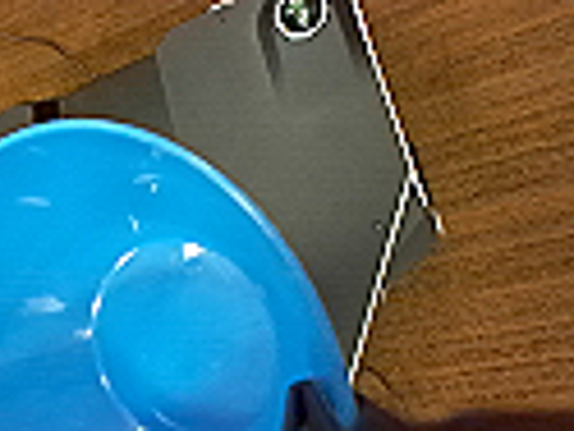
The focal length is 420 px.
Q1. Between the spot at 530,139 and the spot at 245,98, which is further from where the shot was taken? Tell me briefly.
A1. The spot at 530,139 is deeper.

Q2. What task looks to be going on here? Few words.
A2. Possibly handling a blue bowl

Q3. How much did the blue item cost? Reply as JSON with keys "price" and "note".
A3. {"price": null, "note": "can't tell the price from a photo"}

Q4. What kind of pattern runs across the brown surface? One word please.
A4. Woodgrain

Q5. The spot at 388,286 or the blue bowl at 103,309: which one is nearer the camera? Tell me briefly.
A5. Pretty sure it's the blue bowl at 103,309.

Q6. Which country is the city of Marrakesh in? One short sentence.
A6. Marrakesh is in Morocco.

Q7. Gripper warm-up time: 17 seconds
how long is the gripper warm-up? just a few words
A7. 17 seconds

